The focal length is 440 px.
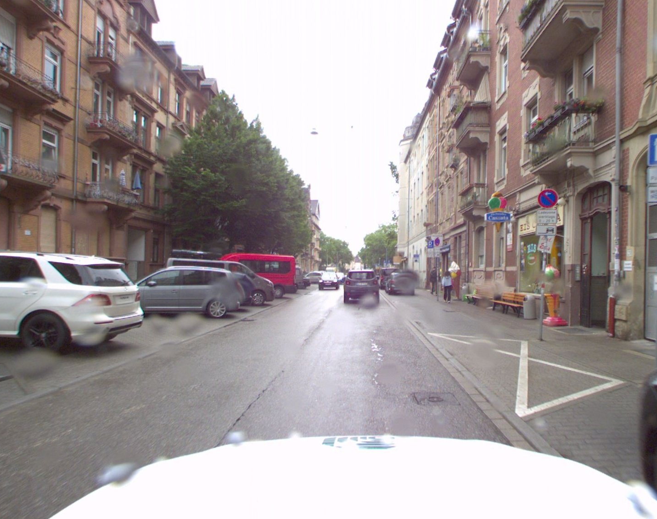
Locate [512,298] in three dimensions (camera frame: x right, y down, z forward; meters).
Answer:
(6.75, 1.42, 15.78)

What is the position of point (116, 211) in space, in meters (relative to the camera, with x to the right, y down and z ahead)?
(-11.99, -2.68, 26.11)

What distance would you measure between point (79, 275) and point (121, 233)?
67.2ft

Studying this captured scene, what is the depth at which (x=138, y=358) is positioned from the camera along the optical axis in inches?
321

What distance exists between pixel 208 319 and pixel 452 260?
17.0m

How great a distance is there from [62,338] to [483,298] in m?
14.9

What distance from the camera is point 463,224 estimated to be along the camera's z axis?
78.7 ft

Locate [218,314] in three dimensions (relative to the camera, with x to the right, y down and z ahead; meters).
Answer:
(-3.53, 1.79, 14.70)

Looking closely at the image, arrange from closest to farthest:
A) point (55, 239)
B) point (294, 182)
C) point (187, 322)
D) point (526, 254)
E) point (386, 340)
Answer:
point (386, 340) → point (187, 322) → point (526, 254) → point (55, 239) → point (294, 182)

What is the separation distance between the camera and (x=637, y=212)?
29.4 ft

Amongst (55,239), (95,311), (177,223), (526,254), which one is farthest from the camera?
(177,223)

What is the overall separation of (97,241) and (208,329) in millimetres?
15976

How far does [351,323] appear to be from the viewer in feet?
42.3

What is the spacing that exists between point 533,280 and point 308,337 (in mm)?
9438

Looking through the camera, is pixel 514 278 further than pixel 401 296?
No

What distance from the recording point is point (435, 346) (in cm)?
881

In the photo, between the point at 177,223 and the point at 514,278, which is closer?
the point at 514,278

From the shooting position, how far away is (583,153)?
1066 cm

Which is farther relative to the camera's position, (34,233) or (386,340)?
(34,233)

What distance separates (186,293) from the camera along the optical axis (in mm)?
14404

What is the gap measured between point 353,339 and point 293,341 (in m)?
1.33

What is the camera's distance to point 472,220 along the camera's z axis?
22.1 m

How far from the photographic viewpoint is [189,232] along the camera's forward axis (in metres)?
30.8
